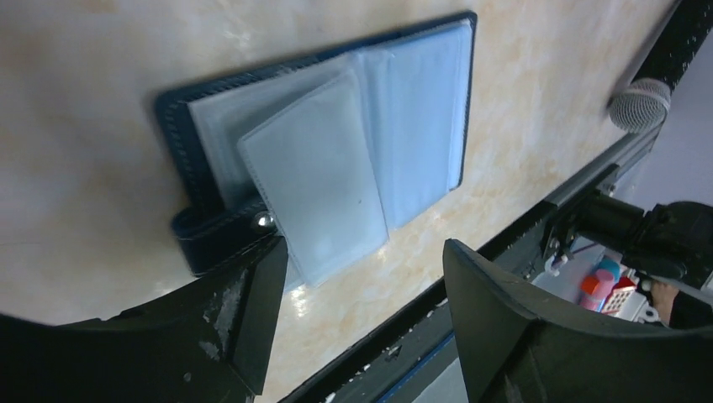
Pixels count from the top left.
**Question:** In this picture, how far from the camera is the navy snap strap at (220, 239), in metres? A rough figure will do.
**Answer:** About 0.13 metres.

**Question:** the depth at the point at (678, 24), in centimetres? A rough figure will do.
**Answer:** About 38 centimetres.

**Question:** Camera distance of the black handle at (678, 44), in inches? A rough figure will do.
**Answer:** About 15 inches.

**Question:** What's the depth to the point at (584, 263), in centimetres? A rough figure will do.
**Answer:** About 69 centimetres.

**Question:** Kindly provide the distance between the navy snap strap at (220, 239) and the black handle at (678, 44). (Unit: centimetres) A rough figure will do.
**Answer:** About 48 centimetres.

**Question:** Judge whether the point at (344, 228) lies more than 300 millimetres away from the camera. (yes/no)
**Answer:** No.

